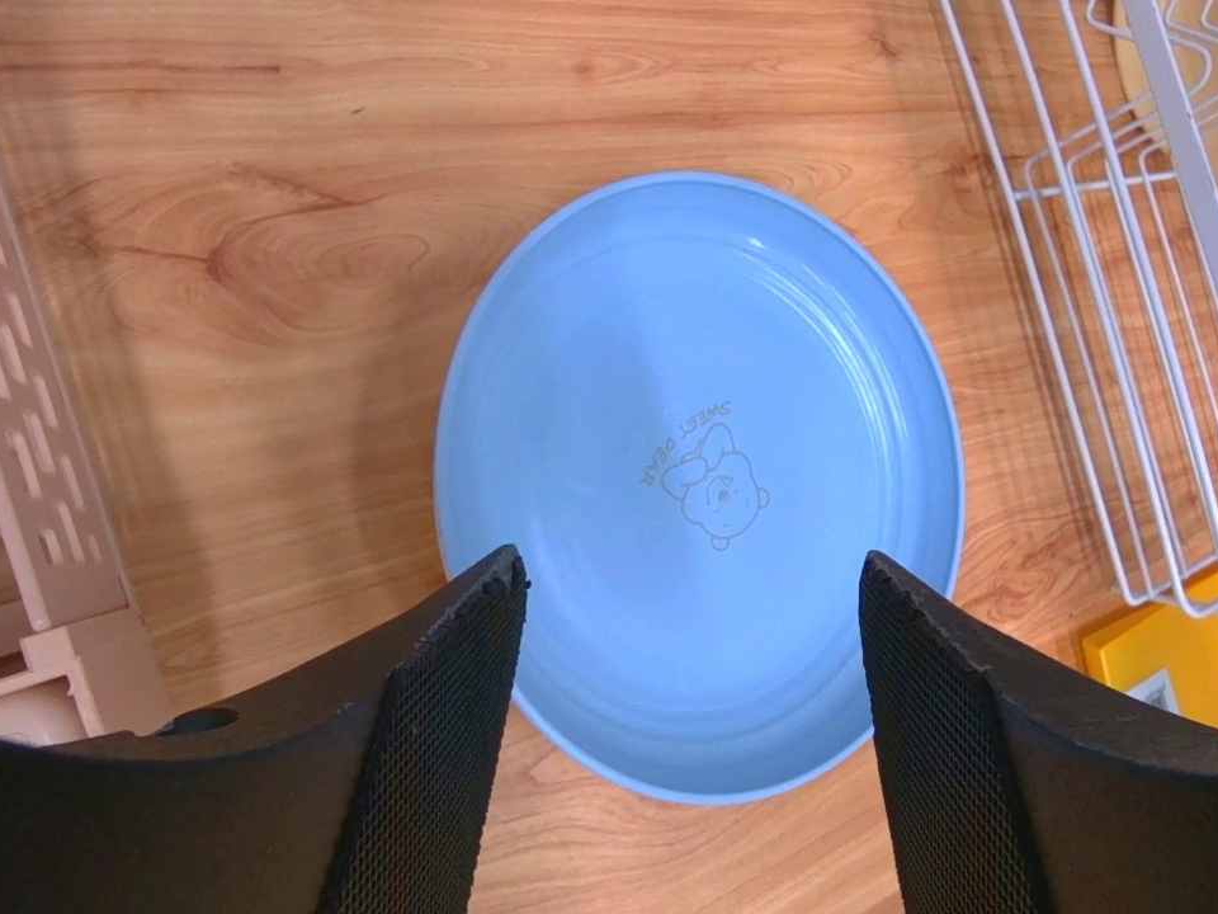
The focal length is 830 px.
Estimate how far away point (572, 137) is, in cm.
29.5
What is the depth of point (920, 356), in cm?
30.8
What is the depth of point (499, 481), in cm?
25.1
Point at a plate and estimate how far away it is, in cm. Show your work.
Location: (699, 477)
Opposite edges: (561, 210), (844, 755)
Size in the image = √((844 − 561)² + (755 − 210)²) = 614 px
Actual size ≈ 19.9 cm
Distance from the camera = focal length × actual size ÷ size in the image = 830 × 19.9 ÷ 614 = 26.9 cm
